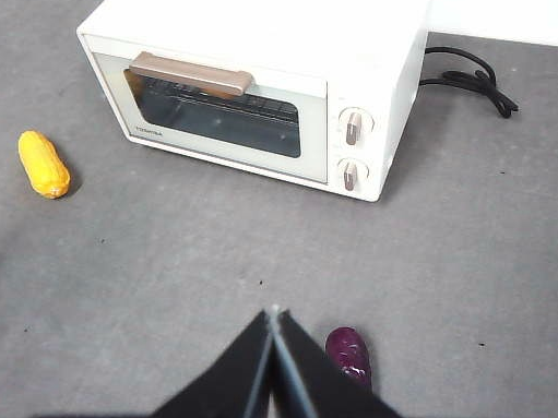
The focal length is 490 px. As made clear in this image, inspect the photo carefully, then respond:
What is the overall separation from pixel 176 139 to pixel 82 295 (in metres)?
0.23

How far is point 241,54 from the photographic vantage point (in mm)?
515

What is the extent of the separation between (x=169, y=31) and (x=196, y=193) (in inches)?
8.30

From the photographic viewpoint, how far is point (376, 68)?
0.49 m

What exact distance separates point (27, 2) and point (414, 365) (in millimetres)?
973

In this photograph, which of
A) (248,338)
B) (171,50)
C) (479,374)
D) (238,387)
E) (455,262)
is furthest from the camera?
(455,262)

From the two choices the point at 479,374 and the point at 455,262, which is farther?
the point at 455,262

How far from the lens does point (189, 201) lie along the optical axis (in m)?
0.66

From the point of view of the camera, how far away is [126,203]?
66.4cm

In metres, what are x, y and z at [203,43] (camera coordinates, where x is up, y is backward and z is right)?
(0.176, -0.529, -0.080)

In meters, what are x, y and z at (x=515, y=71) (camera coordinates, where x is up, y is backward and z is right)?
(0.211, -0.768, 0.363)

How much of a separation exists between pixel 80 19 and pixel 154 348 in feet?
2.25

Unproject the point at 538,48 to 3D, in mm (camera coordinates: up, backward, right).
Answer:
(255, -797, 413)

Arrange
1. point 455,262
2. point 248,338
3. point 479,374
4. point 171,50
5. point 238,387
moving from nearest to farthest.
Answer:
point 238,387 → point 248,338 → point 479,374 → point 171,50 → point 455,262

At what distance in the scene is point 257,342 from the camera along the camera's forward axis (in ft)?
0.35

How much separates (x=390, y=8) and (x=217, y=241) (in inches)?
13.14

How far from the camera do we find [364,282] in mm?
569

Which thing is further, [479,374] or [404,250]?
[404,250]

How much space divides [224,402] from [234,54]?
47.6 centimetres

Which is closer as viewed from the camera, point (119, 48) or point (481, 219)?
point (119, 48)

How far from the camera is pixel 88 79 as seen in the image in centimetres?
82.6

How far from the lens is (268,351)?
0.11m

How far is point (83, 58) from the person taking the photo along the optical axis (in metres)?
0.86
